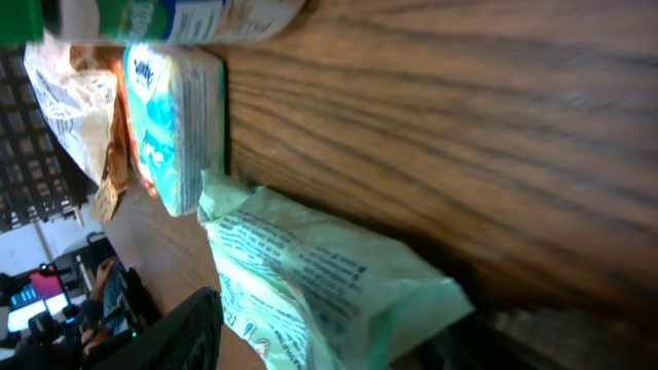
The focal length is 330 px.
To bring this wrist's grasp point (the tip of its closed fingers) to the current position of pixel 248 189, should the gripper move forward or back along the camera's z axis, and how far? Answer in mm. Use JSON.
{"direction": "forward", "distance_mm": 44}

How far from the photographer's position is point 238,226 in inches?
4.39

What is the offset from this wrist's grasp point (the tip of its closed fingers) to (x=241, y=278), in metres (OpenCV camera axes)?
(-0.028, -0.003, 0.016)

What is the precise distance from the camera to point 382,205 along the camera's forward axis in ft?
0.322

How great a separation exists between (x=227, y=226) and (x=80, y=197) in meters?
0.588

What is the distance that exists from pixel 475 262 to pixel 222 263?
3.32 inches

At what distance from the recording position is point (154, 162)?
150mm

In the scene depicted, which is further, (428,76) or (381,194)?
(381,194)

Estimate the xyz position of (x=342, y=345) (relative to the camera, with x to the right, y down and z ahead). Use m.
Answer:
(0.004, 0.036, 0.073)

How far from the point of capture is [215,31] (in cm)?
8.5

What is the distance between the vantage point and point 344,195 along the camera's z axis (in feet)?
0.359

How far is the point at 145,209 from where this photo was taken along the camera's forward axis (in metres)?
0.348

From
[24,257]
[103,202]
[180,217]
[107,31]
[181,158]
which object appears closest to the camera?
[107,31]

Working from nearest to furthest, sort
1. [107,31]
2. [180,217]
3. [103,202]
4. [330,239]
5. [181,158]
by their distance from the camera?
[107,31] < [330,239] < [181,158] < [103,202] < [180,217]

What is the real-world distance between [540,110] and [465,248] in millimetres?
36

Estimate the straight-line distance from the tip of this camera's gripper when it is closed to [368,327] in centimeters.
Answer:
2.5

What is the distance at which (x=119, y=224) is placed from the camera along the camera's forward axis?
0.515 metres

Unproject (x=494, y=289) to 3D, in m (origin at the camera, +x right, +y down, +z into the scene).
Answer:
(0.040, 0.025, 0.079)

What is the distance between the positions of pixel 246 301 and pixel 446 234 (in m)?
0.069

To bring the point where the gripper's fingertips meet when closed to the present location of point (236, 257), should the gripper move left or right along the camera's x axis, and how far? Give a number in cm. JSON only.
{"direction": "left", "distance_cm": 3.0}

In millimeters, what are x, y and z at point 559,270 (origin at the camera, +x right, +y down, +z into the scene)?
(48, 18, 67)

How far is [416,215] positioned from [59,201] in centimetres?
64.2

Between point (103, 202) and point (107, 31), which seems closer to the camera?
point (107, 31)

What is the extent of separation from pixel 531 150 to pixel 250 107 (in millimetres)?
105

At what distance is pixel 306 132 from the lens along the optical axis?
115 millimetres

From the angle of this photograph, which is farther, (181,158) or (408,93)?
(181,158)

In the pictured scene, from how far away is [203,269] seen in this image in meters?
0.251
